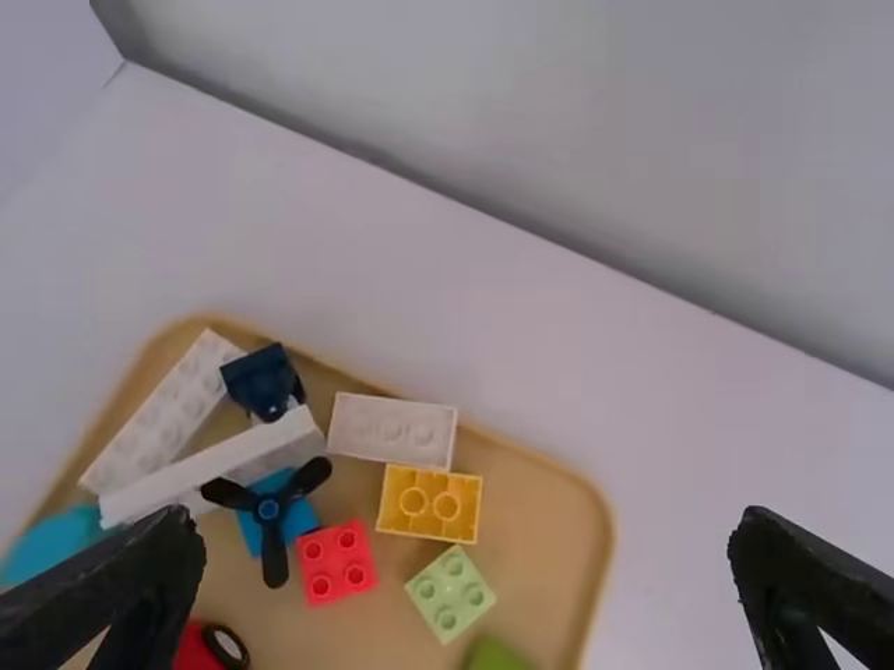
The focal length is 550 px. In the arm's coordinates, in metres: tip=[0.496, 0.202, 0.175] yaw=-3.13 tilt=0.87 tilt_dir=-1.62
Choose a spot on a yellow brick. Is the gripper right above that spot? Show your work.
Yellow brick: at (432, 503)
Spot straight below the gripper: (435, 563)
Error right in the image ≈ -0.002 m
Error up in the image ≈ 0.027 m
Image right, in the arm's axes = (cos(yaw), sin(yaw)) = (cos(-3.13), sin(-3.13)) = (-1.000, -0.012)
Image up, in the arm's axes = (-sin(yaw), cos(yaw)) = (0.012, -1.000)
Move = error right · image right + error up · image up = -0.002 · (-1.000, -0.012) + 0.027 · (0.012, -1.000) = (0.002, -0.027) m
New position = tip + move = (0.496, 0.202) + (0.002, -0.027) = (0.498, 0.175) m
Distance to move = √(0.002² + (-0.027)²) = 0.027 m
Lined up (within 0.02 m)? 0.027 ≥ 0.02, so no
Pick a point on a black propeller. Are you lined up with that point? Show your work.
Black propeller: at (271, 503)
Spot straight below the gripper: (435, 563)
Error right in the image ≈ -0.078 m
Error up in the image ≈ 0.026 m
Image right, in the arm's axes = (cos(yaw), sin(yaw)) = (cos(-3.13), sin(-3.13)) = (-1.000, -0.012)
Image up, in the arm's axes = (-sin(yaw), cos(yaw)) = (0.012, -1.000)
Move = error right · image right + error up · image up = -0.078 · (-1.000, -0.012) + 0.026 · (0.012, -1.000) = (0.078, -0.025) m
New position = tip + move = (0.496, 0.202) + (0.078, -0.025) = (0.574, 0.177) m
Distance to move = √(0.078² + (-0.025)²) = 0.082 m
Lined up (within 0.02 m)? 0.082 ≥ 0.02, so no
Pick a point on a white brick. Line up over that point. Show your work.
White brick: at (394, 430)
Spot straight below the gripper: (435, 563)
Error right in the image ≈ -0.022 m
Error up in the image ≈ 0.064 m
Image right, in the arm's axes = (cos(yaw), sin(yaw)) = (cos(-3.13), sin(-3.13)) = (-1.000, -0.012)
Image up, in the arm's axes = (-sin(yaw), cos(yaw)) = (0.012, -1.000)
Move = error right · image right + error up · image up = -0.022 · (-1.000, -0.012) + 0.064 · (0.012, -1.000) = (0.023, -0.064) m
New position = tip + move = (0.496, 0.202) + (0.023, -0.064) = (0.519, 0.138) m
Distance to move = √(0.023² + (-0.064)²) = 0.068 m
Lined up to begin with (within 0.02 m)? 0.068 ≥ 0.02, so no
